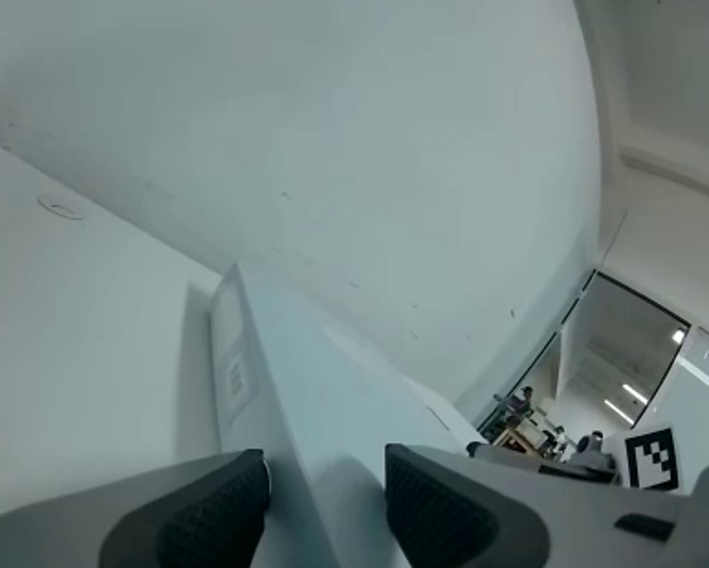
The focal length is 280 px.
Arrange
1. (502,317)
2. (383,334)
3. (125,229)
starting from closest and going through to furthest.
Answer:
(125,229)
(383,334)
(502,317)

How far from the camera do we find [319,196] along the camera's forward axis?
56.3cm

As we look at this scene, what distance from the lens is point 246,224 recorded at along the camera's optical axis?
1.670ft

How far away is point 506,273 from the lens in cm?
105.9

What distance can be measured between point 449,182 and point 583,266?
1443 millimetres

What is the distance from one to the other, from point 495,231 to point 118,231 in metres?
1.007

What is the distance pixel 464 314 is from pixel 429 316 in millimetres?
198

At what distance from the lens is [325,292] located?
677 mm

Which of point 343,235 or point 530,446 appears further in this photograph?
point 530,446

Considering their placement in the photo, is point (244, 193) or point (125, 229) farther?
point (244, 193)

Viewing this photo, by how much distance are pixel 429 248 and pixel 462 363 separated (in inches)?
27.77

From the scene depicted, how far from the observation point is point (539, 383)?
4542 mm

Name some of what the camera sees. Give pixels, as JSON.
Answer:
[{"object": "small pale label", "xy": [237, 376]}, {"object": "flat white board", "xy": [316, 404]}]

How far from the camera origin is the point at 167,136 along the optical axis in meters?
0.373

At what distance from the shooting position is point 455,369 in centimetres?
121.9

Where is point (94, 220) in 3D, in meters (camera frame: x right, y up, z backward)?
(-0.334, 0.094, -0.273)

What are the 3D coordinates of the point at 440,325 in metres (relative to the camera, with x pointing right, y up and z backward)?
(0.316, -0.147, -0.989)

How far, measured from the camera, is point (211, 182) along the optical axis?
0.443m
